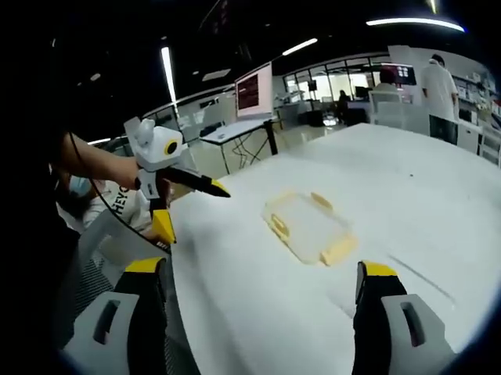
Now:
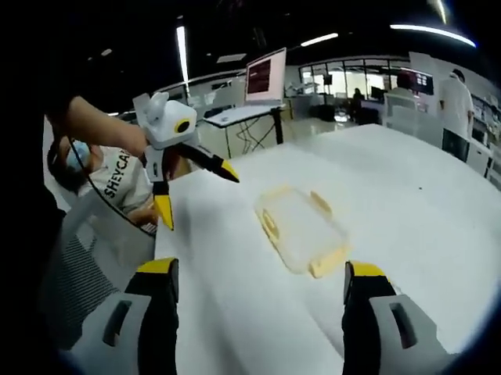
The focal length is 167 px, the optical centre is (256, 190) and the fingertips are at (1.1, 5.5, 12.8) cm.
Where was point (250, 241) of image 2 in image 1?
[263, 242]
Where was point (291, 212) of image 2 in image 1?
[296, 213]
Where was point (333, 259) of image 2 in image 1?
[340, 247]
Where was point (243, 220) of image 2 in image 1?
[252, 226]
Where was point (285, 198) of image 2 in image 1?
[290, 202]
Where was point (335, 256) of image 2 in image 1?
[342, 246]
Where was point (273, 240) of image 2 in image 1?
[284, 238]
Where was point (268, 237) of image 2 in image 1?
[279, 236]
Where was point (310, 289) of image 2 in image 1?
[324, 276]
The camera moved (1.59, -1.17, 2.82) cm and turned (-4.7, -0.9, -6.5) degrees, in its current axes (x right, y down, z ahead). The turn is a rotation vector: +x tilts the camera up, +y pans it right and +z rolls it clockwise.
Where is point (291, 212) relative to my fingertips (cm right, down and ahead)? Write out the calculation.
Match in image 1: (296, 213)
Lens distortion: small
With the camera's turn undone = (296, 213) rotated by (4.7, 0.9, 6.5) degrees = (296, 204)
Shift in y = 204 - 212 = -8 px, too small to triangulate
Depth: about 29.7 cm
Right of the camera: about 6.4 cm
Down from the camera: about 3.9 cm
Offset = (right, down, depth) - fingertips = (6.4, 3.9, 29.7) - (1.1, 5.5, 12.8) = (5.3, -1.6, 16.9) cm
Between the fingers? no
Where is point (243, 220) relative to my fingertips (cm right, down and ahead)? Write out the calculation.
Match in image 1: (252, 226)
Lens distortion: small
With the camera's turn undone = (252, 226) rotated by (4.7, 0.9, 6.5) degrees = (251, 211)
Shift in y = 211 - 220 = -9 px, too small to triangulate
Depth: about 30.2 cm
Right of the camera: about -2.5 cm
Down from the camera: about 5.5 cm
Offset = (right, down, depth) - fingertips = (-2.5, 5.5, 30.2) - (1.1, 5.5, 12.8) = (-3.6, 0.0, 17.4) cm
Between the fingers? no
